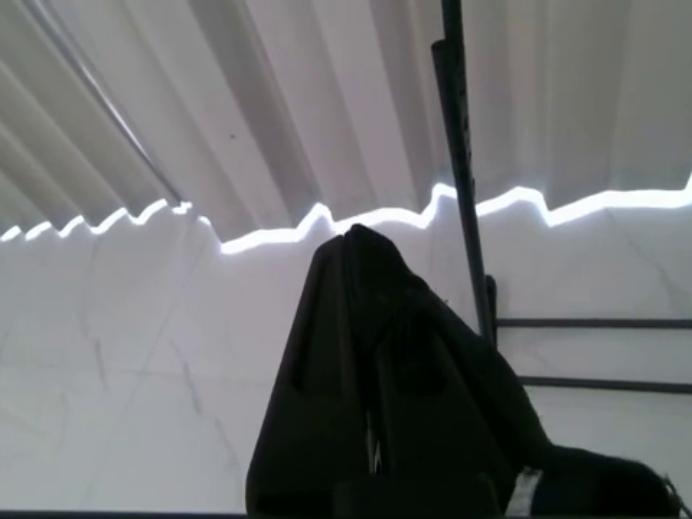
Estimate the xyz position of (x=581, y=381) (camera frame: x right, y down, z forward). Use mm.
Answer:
(476, 247, 993)

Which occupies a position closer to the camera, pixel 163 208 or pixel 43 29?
pixel 43 29

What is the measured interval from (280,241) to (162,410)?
0.558 m

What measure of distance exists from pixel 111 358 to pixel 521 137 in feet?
4.040

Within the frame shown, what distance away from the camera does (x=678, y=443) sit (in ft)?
2.925

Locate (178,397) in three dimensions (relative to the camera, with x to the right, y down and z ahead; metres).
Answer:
(-0.431, 0.353, 1.178)

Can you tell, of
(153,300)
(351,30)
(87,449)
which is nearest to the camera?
(351,30)

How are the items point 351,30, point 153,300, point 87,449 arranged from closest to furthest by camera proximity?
point 351,30, point 87,449, point 153,300

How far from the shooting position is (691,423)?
90.5 cm

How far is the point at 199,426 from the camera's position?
111.8 cm

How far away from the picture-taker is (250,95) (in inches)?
43.05

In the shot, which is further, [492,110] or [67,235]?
[67,235]

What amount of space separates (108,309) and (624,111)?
1.444 meters

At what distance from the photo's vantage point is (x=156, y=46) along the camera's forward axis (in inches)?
39.45

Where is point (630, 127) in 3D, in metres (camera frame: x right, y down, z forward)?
(0.607, -0.283, 1.054)

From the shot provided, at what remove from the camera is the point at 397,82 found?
3.419ft

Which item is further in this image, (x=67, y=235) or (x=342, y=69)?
(x=67, y=235)

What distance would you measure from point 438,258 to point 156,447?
0.852m

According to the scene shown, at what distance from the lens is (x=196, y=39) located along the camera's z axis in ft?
3.212

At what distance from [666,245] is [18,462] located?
1.683 metres

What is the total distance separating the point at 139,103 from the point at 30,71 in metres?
0.337

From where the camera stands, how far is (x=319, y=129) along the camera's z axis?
45.25 inches

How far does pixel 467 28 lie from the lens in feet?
3.163
